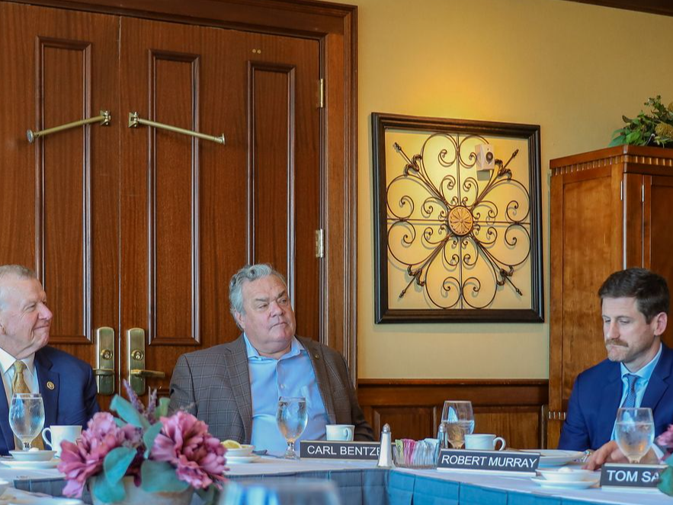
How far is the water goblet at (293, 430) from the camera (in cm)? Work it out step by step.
Opposite edges: (292, 397), (290, 458)
Actual span: about 15.6 cm
Span in the image = sqrt((292 - 290)^2 + (458 - 397)^2) = 61 px
Focal length: about 1290 px
Distance from the camera = focal length * actual span / span in the image = 1290 * 15.6 / 61 = 329.9 cm
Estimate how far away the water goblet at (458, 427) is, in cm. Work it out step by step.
Opposite edges: (456, 400), (456, 449)
Actual span: about 12.1 cm
Span in the image = 449 - 400 = 49 px
Distance from the camera = focal length * actual span / span in the image = 1290 * 12.1 / 49 = 318.6 cm
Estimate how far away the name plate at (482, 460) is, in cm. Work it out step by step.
Opposite edges: (438, 456), (538, 462)
Actual span: about 23.7 cm
Span in the image = sqrt((538 - 438)^2 + (462 - 456)^2) = 100 px
Distance from the camera = focal length * actual span / span in the image = 1290 * 23.7 / 100 = 305.7 cm
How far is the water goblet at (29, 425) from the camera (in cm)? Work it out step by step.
Opposite edges: (26, 393), (26, 450)
Actual span: about 13.6 cm
Span in the image = 450 - 393 = 57 px
Distance from the camera = focal length * actual span / span in the image = 1290 * 13.6 / 57 = 307.8 cm
